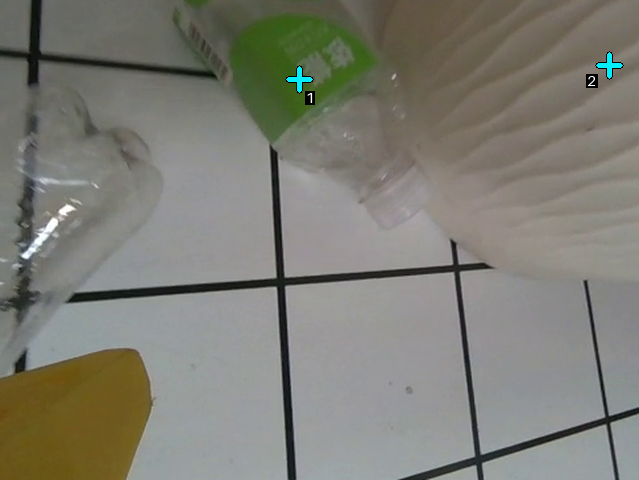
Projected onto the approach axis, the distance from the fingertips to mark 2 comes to 8.7 cm.
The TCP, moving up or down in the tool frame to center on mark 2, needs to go 3.6 cm up.
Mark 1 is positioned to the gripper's left.
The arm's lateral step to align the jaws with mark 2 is 6.2 cm to the right.
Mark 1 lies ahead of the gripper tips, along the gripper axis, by 13.9 cm.
